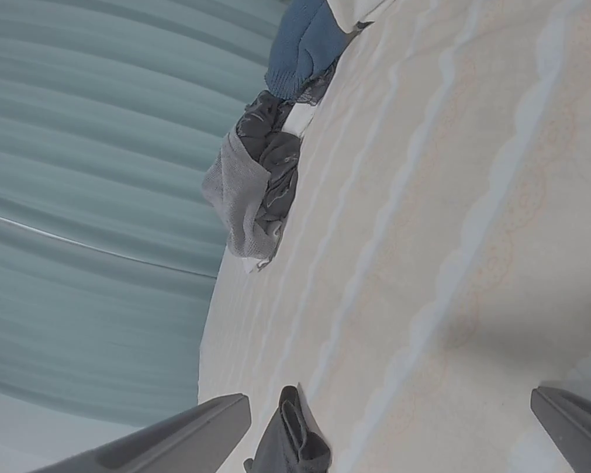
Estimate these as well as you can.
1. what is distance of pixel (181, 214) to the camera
168.8cm
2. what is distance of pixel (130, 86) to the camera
138.4cm
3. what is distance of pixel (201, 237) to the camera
176.1cm
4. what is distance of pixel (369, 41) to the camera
32.8cm
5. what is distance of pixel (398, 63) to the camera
23.3cm
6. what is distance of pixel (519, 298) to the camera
8.7cm
